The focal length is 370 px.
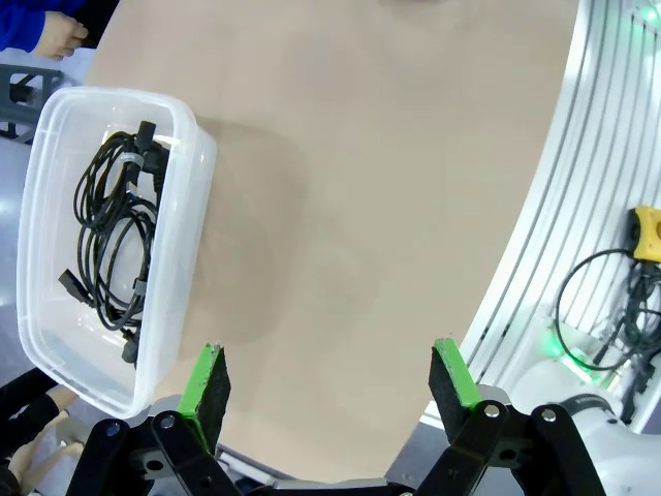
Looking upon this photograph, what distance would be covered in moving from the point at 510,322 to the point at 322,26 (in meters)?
0.483

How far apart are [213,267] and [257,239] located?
0.210 ft

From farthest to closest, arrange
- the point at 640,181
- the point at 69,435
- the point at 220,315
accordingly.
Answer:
the point at 69,435
the point at 640,181
the point at 220,315

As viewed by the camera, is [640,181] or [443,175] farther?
[640,181]

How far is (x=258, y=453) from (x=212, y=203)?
0.323 m

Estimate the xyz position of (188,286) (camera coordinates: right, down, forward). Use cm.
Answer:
(-16.4, 3.7, 41.7)

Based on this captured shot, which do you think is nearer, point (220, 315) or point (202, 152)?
point (202, 152)

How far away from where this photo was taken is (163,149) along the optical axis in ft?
1.215

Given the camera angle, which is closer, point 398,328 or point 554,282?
point 398,328

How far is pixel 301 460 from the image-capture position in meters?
0.432

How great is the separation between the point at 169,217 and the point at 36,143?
0.690 feet

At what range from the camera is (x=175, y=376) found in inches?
17.50

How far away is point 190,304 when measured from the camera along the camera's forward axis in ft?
1.405

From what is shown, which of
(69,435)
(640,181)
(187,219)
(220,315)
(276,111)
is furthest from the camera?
(69,435)

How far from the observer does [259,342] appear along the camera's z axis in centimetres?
42.0

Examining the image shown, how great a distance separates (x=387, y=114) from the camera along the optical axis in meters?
0.371

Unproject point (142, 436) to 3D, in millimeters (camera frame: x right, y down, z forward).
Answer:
(-54, 52, 90)

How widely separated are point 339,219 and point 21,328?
1.361 ft

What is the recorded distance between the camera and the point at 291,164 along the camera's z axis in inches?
15.41

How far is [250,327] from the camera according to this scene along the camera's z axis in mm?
419

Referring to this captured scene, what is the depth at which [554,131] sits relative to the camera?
1.550 ft

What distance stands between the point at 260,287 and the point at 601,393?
487 millimetres

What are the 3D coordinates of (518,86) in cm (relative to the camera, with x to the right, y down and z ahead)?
(20.8, -18.5, 34.5)
